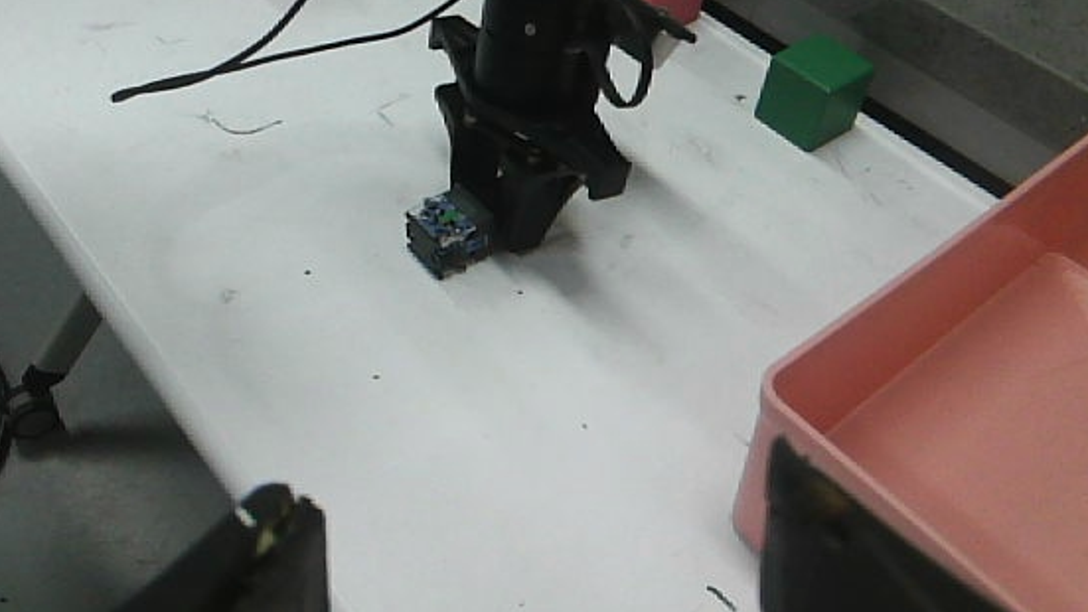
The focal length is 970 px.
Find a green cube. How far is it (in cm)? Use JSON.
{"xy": [816, 81], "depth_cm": 60.8}
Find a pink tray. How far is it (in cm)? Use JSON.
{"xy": [980, 401], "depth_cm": 50.3}
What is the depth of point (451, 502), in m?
0.444
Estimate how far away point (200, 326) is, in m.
0.499
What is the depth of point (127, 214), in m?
0.547
